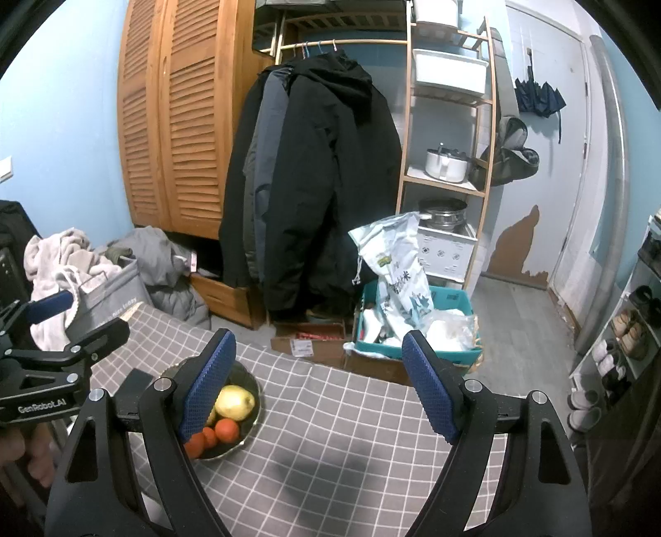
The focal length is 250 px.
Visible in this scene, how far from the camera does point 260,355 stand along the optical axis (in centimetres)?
52.4

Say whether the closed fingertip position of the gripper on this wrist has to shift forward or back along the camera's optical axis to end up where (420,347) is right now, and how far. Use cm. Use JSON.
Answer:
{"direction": "back", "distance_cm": 3.2}

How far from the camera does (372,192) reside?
0.709 metres

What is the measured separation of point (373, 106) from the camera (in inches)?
29.30

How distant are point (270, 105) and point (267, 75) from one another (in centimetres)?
13.8

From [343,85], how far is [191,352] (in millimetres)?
804

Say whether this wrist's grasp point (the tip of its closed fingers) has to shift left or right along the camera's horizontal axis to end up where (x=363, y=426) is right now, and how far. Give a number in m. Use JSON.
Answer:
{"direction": "right", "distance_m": 0.080}

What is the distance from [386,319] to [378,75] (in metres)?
0.957

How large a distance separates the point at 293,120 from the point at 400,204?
0.413 meters

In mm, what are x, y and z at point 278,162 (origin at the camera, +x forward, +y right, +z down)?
(602, -105, -265)

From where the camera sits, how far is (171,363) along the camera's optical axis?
0.500 m

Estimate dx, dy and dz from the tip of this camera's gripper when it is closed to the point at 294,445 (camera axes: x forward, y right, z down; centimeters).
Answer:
(22.4, -4.4, 26.4)

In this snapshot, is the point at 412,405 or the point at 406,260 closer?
the point at 412,405

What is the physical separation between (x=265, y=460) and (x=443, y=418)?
388 millimetres

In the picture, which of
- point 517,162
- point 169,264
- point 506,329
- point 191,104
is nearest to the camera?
point 517,162

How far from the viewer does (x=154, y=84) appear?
640mm

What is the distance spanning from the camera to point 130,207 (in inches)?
40.37

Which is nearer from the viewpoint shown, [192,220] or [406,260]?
[406,260]

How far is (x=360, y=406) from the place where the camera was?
1.419 ft

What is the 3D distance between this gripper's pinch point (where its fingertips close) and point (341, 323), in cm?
85.8

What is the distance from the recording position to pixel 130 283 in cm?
61.2

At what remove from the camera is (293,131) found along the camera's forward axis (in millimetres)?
574

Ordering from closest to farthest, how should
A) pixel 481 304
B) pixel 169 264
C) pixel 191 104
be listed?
pixel 191 104 < pixel 169 264 < pixel 481 304

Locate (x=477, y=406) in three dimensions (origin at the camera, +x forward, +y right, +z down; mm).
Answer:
(61, 50, 44)

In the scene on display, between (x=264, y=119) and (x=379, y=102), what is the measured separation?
455 mm

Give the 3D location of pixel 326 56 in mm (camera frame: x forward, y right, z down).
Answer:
(527, 18, -584)

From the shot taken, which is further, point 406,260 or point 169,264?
point 169,264
